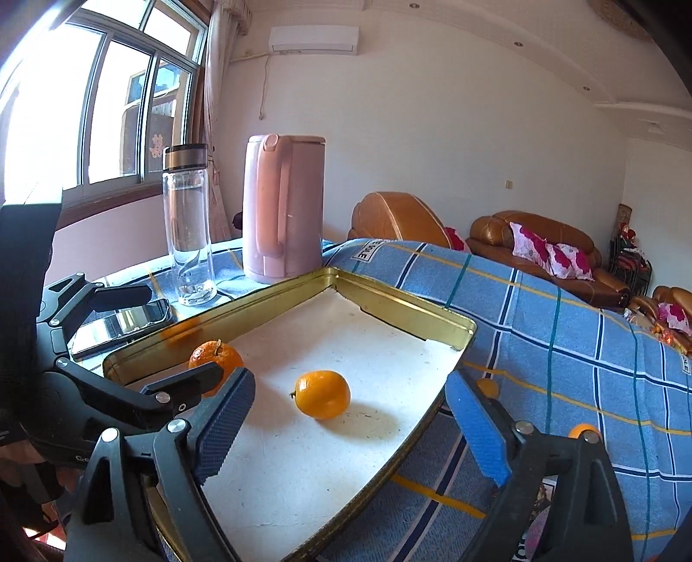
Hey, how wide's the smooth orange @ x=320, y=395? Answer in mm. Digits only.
42
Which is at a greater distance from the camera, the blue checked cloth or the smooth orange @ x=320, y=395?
blue checked cloth
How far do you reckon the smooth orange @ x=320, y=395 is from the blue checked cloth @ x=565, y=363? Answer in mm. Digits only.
297
